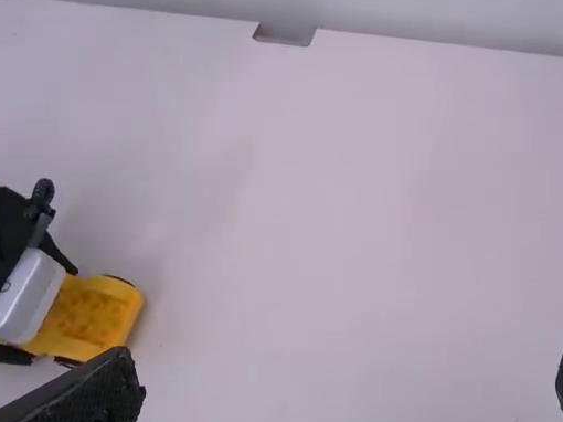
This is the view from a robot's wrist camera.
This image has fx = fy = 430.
Prompt: L/R offset to the paler yellow block from the tips? A rough figure will do. Say it as you would aloud.
Response: left by seven inches

Prompt: how far till the fingertips are even with the paler yellow block
A rough figure will do. Say it as you would aloud.
Response: six inches

